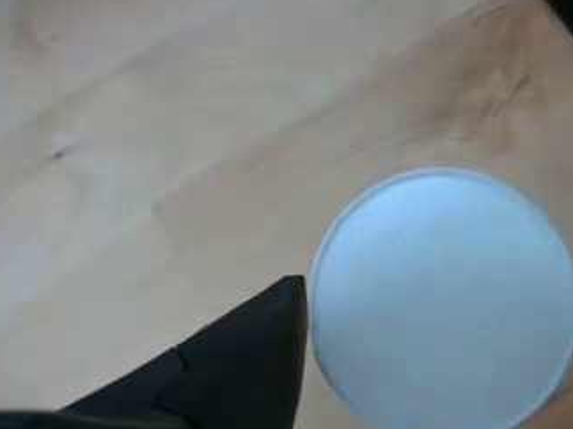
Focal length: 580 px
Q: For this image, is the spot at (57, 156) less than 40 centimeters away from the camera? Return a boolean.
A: True
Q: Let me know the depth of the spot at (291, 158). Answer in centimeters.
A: 17.6
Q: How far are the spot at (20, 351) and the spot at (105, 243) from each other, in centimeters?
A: 3.8
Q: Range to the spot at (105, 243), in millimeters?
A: 182
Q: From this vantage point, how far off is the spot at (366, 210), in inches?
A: 3.8
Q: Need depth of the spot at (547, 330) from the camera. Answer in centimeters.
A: 8.6
